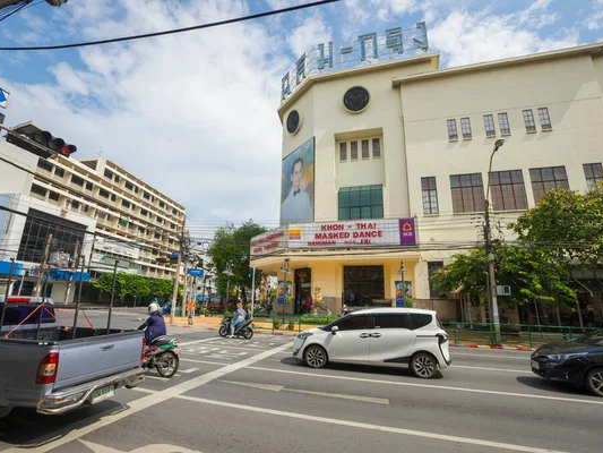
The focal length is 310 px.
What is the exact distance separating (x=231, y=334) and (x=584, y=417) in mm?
13324

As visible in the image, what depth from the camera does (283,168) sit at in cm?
3493

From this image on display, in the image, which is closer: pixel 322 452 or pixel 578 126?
pixel 322 452

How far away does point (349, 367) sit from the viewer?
30.3ft

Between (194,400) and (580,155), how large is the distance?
102 ft

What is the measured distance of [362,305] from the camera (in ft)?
85.8

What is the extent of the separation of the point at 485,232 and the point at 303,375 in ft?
45.2

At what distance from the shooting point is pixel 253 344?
45.0 feet

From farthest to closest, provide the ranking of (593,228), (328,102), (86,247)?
(86,247)
(328,102)
(593,228)

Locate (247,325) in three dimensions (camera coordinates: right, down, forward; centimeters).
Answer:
(-273, 494, 1547)

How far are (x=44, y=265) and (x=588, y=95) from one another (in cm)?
4686

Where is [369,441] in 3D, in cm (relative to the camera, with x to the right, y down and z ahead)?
(95, 301, 439)

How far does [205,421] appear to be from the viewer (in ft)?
16.0

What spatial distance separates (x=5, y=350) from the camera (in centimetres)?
396

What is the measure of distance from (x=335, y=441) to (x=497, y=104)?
3078 cm

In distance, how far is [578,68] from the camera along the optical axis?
1018 inches

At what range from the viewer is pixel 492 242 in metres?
17.5

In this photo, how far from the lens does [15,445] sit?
3.85m

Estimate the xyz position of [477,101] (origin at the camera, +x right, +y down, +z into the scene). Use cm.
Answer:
(1530, -1087, 2738)

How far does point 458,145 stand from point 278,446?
93.1 feet

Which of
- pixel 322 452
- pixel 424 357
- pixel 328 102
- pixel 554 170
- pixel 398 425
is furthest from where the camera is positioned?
pixel 328 102

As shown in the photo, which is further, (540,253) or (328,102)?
(328,102)

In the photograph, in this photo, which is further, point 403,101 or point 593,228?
point 403,101
